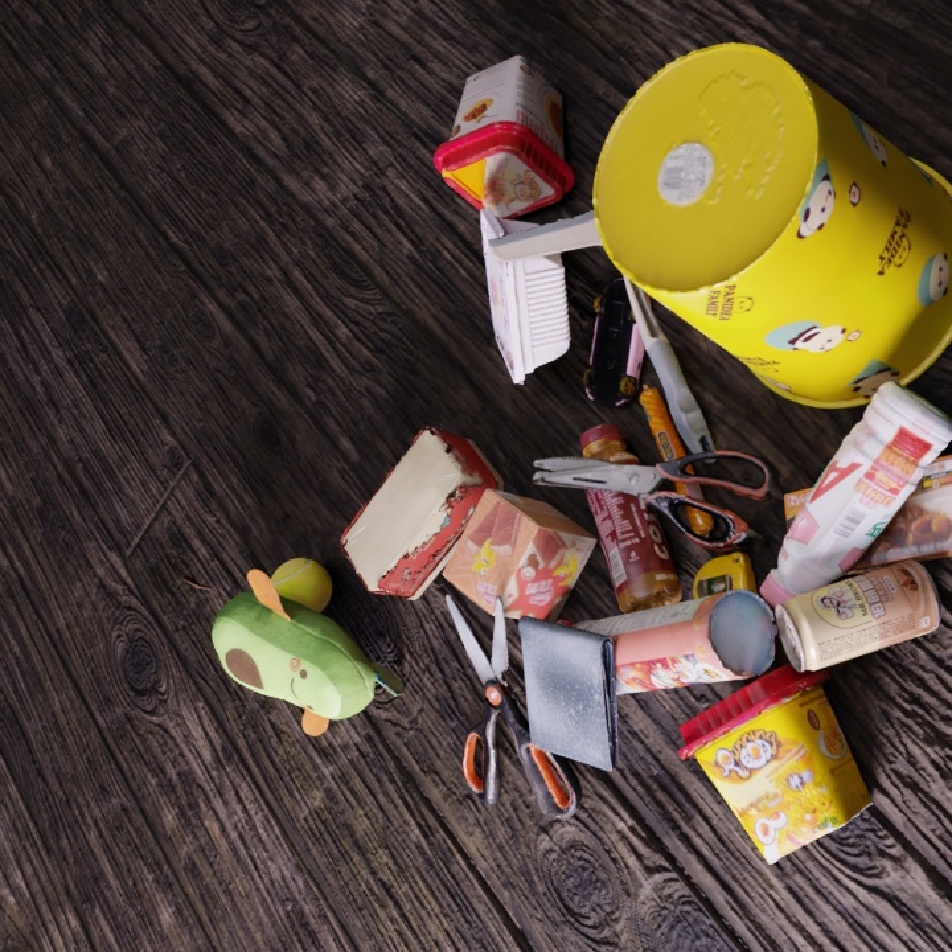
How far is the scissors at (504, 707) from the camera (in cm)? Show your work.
Edges: (451, 596), (541, 811)
Actual span across the line of sight: about 21.2 cm
Apparent span = sqrt((541 - 451)^2 + (811 - 596)^2) = 233 px
Focal length: about 1210 px
Depth = focal length * actual span / apparent span = 1210 * 21.2 / 233 = 110.1 cm
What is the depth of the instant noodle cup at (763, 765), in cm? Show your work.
Edges: (738, 689), (824, 835)
Actual span across the line of sight: about 13.3 cm
Apparent span = sqrt((824 - 738)^2 + (835 - 689)^2) = 169 px
Depth = focal length * actual span / apparent span = 1210 * 13.3 / 169 = 95.2 cm
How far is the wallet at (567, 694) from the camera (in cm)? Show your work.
Edges: (521, 619), (612, 770)
Actual span across the line of sight: about 14.8 cm
Apparent span = sqrt((612 - 521)^2 + (770 - 619)^2) = 176 px
Depth = focal length * actual span / apparent span = 1210 * 14.8 / 176 = 101.8 cm
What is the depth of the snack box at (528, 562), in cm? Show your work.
Edges: (546, 503), (487, 613)
Actual span across the line of sight: about 11.7 cm
Apparent span = sqrt((546 - 487)^2 + (613 - 503)^2) = 125 px
Depth = focal length * actual span / apparent span = 1210 * 11.7 / 125 = 113.3 cm
